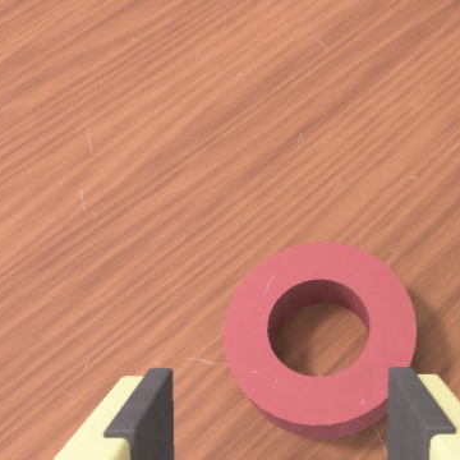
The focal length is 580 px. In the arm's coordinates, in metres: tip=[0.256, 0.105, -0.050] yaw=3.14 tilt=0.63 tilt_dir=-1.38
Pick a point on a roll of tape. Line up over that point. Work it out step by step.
Roll of tape: at (297, 290)
Going straight down, the gripper lands at: (300, 450)
Gap right in the picture: about 0.001 m
Gap up in the picture: about 0.047 m
Picture right, in the arm's axes = (cos(yaw), sin(yaw)) = (cos(3.14), sin(3.14)) = (-1.000, 0.002)
Picture up, in the arm's axes = (-sin(yaw), cos(yaw)) = (-0.002, -1.000)
Move = gap right * picture right + gap up * picture up = 0.001 * (-1.000, 0.002) + 0.047 * (-0.002, -1.000) = (-0.001, -0.047) m
New position = tip + move = (0.256, 0.105) + (-0.001, -0.047) = (0.255, 0.058) m
Distance to move = sqrt((-0.001)^2 + (-0.047)^2) = 0.047 m
Lined up before the move (within 0.02 m)? 0.047 >= 0.02, so no
